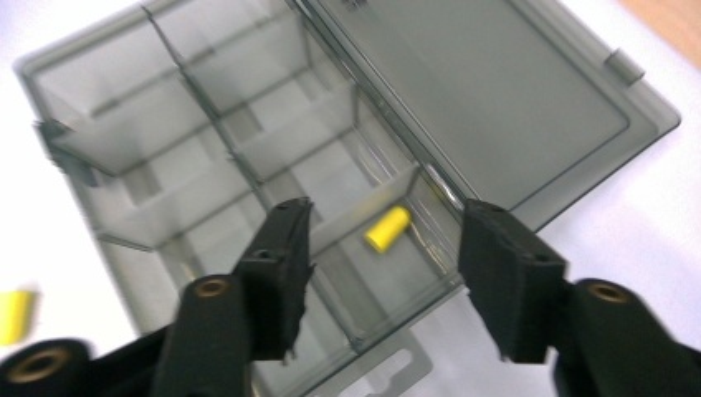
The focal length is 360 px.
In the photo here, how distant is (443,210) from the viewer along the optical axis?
0.598ft

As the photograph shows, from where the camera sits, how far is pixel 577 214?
0.185 meters

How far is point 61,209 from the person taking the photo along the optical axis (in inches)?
7.56

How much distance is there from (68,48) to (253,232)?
0.413 feet

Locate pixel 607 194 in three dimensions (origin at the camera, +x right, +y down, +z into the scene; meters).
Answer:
(0.135, -0.002, 0.187)

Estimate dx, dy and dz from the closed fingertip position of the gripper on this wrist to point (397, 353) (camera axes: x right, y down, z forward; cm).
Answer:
(0.9, 5.1, 2.1)

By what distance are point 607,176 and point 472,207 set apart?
0.443 ft

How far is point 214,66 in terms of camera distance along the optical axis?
0.171 meters

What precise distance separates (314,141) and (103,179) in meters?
0.119

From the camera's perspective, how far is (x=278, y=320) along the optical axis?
7.2cm

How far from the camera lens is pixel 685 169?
189 mm

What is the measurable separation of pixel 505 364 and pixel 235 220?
0.148 m

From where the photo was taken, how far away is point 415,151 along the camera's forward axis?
154mm

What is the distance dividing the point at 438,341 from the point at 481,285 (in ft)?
0.306

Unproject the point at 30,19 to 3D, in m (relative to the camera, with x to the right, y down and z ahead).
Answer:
(-0.206, -0.116, 0.231)

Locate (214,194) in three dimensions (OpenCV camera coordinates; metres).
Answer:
(-0.065, -0.002, 0.171)

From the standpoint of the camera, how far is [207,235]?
0.605ft

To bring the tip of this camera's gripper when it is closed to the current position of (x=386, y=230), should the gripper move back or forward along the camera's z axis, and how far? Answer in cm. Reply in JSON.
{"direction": "forward", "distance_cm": 6.0}

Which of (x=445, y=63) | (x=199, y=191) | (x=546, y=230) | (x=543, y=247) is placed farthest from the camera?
(x=445, y=63)

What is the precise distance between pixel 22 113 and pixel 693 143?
0.380m

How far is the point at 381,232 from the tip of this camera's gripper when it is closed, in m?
0.061

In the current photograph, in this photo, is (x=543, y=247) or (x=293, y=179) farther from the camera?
(x=293, y=179)

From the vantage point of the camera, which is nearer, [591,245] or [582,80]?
[591,245]

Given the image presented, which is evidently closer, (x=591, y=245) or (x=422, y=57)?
(x=591, y=245)

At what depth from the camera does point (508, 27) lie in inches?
8.40

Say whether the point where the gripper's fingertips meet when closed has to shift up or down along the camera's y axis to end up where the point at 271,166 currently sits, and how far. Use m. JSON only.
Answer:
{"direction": "up", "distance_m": 0.023}

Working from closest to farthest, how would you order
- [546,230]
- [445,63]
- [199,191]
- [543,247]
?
[543,247], [199,191], [546,230], [445,63]
